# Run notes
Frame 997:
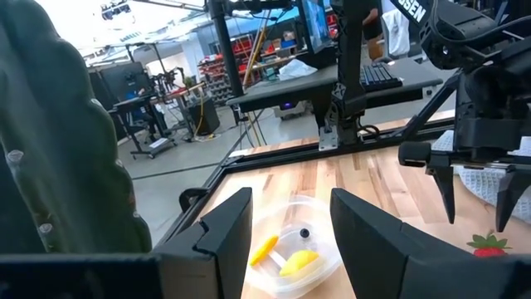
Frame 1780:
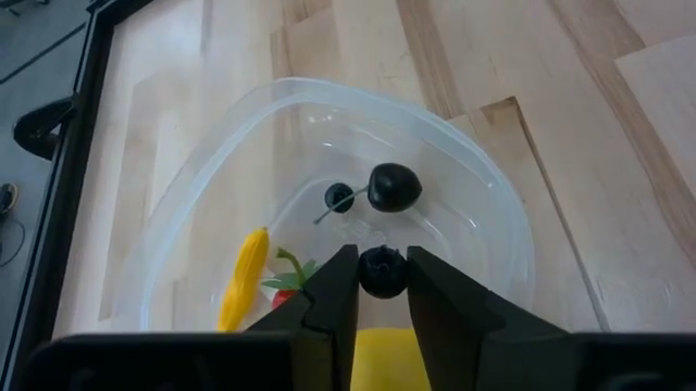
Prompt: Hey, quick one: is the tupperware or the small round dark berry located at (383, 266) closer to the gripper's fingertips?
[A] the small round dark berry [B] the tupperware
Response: [A]

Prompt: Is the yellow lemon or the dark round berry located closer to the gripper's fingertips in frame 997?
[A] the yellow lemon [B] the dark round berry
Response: [A]

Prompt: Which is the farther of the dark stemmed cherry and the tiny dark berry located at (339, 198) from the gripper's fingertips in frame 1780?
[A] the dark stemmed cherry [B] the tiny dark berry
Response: [B]

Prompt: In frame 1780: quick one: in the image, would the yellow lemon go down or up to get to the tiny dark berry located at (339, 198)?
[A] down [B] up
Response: [B]

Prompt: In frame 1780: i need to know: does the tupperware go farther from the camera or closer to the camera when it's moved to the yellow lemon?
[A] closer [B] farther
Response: [A]

